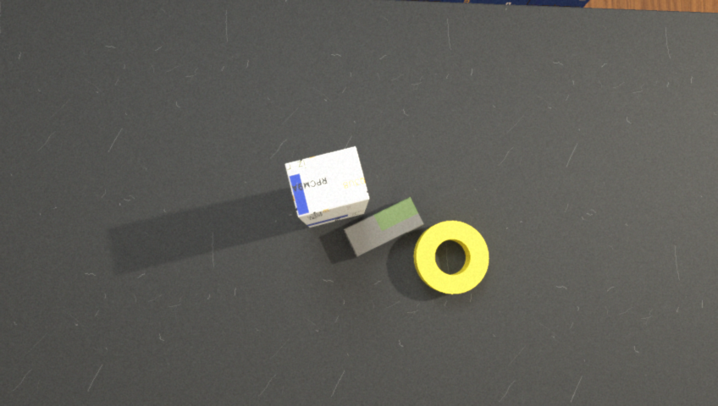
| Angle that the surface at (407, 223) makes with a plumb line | 90° |
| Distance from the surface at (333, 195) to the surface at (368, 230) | 10.2 cm |
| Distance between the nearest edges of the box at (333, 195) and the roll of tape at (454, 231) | 5.5 cm |
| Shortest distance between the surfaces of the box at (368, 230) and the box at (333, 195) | 0.6 cm |
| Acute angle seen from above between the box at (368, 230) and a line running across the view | 26° |
